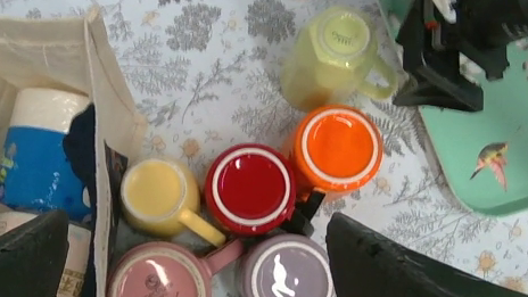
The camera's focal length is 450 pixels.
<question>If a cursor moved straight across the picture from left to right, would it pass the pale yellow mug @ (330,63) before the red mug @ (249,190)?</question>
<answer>No</answer>
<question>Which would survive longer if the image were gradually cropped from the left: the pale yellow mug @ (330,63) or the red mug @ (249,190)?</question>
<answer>The pale yellow mug</answer>
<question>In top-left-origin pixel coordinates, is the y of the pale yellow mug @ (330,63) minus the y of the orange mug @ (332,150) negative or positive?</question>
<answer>Negative</answer>
